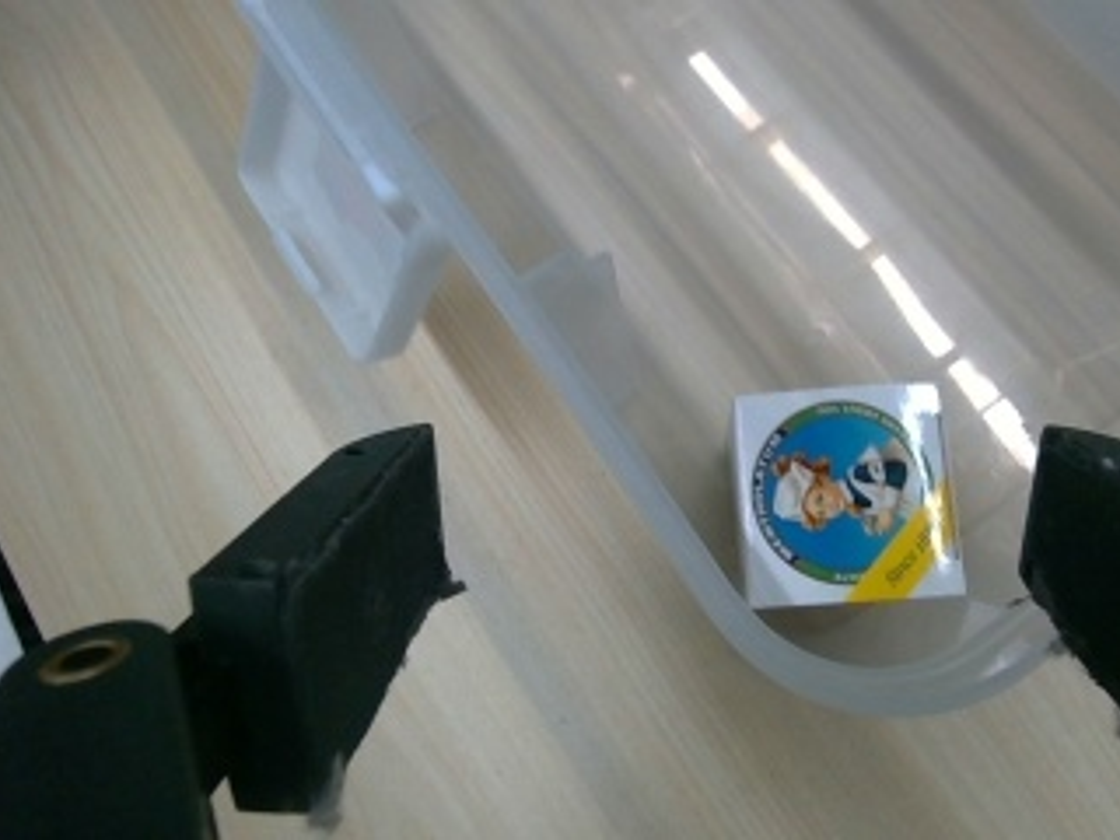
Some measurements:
how wide the small white box @ (845, 512) is, in centimeters? A rough figure will do.
Answer:
roughly 4 cm
